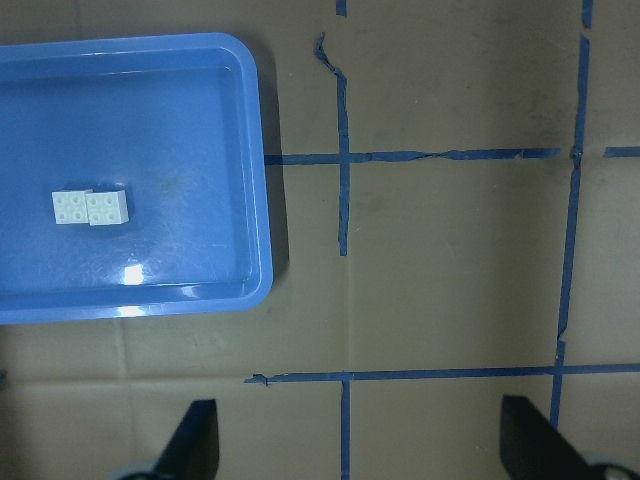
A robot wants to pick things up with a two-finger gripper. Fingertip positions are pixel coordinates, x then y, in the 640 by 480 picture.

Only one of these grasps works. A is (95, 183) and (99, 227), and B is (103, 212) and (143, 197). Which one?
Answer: A

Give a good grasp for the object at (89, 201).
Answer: [[92, 179], [96, 231]]

